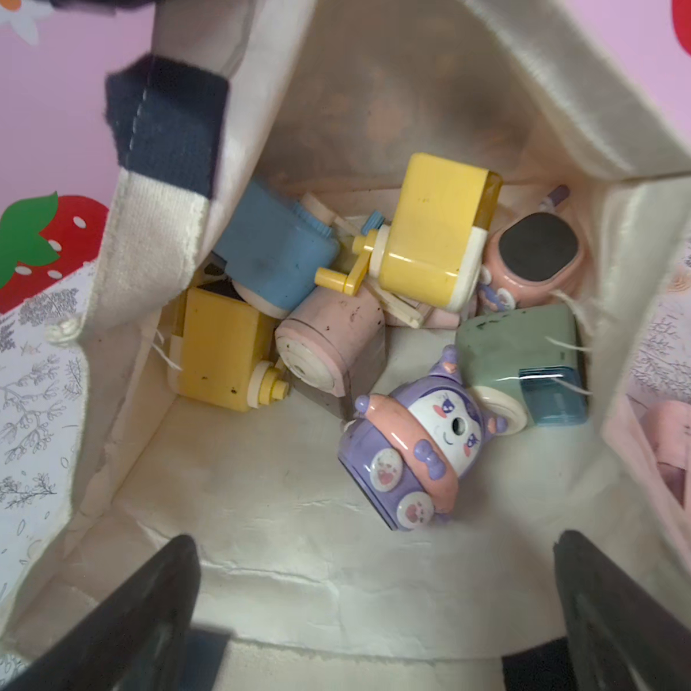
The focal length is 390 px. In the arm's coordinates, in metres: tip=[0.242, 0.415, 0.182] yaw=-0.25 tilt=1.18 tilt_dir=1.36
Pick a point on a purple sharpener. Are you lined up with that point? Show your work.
Purple sharpener: pixel (402, 456)
Where the gripper would land if it went straight down: (397, 636)
Offset right in the picture ≈ 0.006 m
Offset up in the picture ≈ 0.065 m
Picture right, in the arm's axes = (cos(yaw), sin(yaw)) = (cos(-0.25), sin(-0.25)) = (0.969, -0.247)
Picture up, in the arm's axes = (-sin(yaw), cos(yaw)) = (0.247, 0.969)
Move = offset right × picture right + offset up × picture up = 0.006 × (0.969, -0.247) + 0.065 × (0.247, 0.969) = (0.022, 0.062) m
Goal = tip + move = (0.242, 0.415) + (0.022, 0.062) = (0.264, 0.477) m
Distance to move = √(0.022² + 0.062²) = 0.066 m
Lined up (within 0.02 m)? 0.066 ≥ 0.02, so no
